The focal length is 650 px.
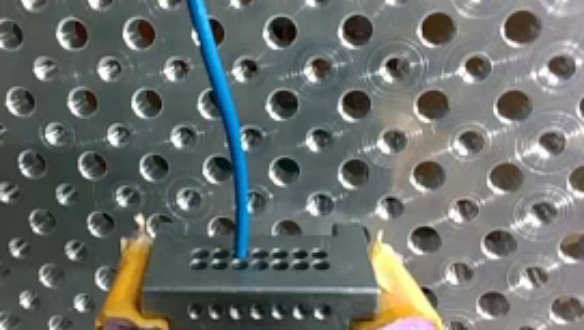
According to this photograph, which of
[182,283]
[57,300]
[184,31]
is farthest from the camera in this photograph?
[57,300]

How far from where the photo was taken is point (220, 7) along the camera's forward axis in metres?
0.174

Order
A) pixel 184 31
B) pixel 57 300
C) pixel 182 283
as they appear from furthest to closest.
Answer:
pixel 57 300, pixel 184 31, pixel 182 283

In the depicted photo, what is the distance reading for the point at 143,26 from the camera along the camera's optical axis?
7.18 inches

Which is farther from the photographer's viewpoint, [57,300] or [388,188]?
[57,300]

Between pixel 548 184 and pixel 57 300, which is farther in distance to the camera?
pixel 57 300

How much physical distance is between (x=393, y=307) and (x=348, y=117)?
0.234 feet

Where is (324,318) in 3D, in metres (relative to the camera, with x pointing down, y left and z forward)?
(0.028, -0.006, 0.121)

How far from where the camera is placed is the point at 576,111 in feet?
0.566

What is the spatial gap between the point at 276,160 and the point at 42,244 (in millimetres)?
85

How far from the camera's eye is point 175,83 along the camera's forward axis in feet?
0.602

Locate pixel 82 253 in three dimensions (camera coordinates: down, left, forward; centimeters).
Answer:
(2.9, 7.0, 21.2)

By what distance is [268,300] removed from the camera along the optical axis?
0.118m

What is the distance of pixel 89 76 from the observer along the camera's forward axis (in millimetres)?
186

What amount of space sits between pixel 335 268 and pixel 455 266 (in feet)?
0.266

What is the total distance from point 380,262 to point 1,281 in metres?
0.147

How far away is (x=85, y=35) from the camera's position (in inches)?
7.36

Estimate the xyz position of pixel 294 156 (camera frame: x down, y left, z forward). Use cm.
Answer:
(-0.2, -0.1, 18.7)

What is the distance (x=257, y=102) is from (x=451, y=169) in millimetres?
57

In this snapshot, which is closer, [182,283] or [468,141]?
[182,283]

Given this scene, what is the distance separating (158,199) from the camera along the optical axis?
0.650ft

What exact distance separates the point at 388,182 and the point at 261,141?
0.038 m

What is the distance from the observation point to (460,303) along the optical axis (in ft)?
0.646
